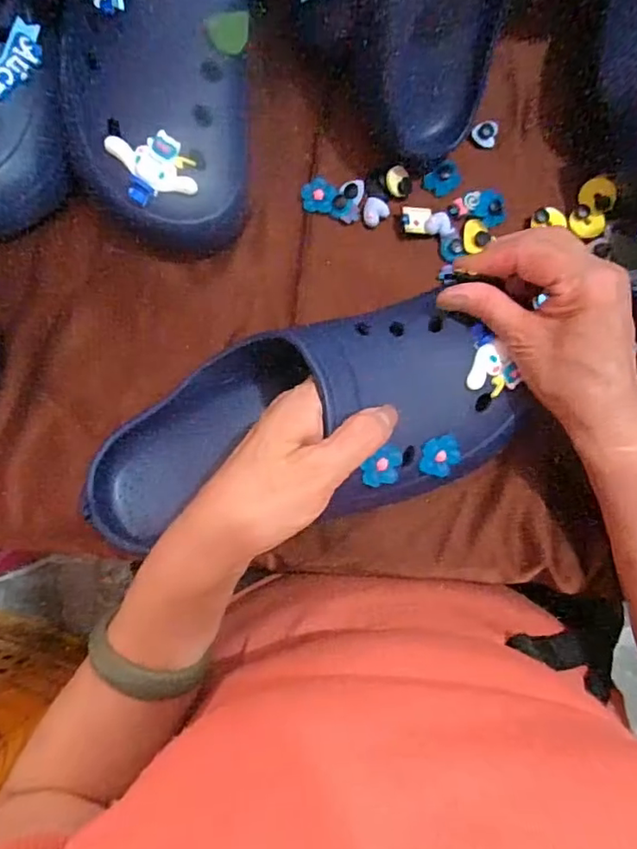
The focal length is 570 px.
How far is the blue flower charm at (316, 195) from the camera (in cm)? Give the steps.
Endpoints: (319, 176), (319, 214)
Real span ≈ 2.7 cm
Span in the image = 214 - 176 = 38 px
Distance from the camera = focal length * real span / span in the image = 570 * 2.7 / 38 = 40.5 cm
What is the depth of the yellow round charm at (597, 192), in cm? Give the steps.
Endpoints: (577, 195), (617, 195)
Real span ≈ 2.9 cm
Span in the image = 617 - 577 = 40 px
Distance from the camera = focal length * real span / span in the image = 570 * 2.9 / 40 = 41.3 cm
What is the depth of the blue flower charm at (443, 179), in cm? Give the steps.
Endpoints: (423, 189), (456, 165)
Real span ≈ 2.9 cm
Span in the image = sqrt((456 - 423)^2 + (189 - 165)^2) = 41 px
Distance from the camera = focal length * real span / span in the image = 570 * 2.9 / 41 = 40.3 cm
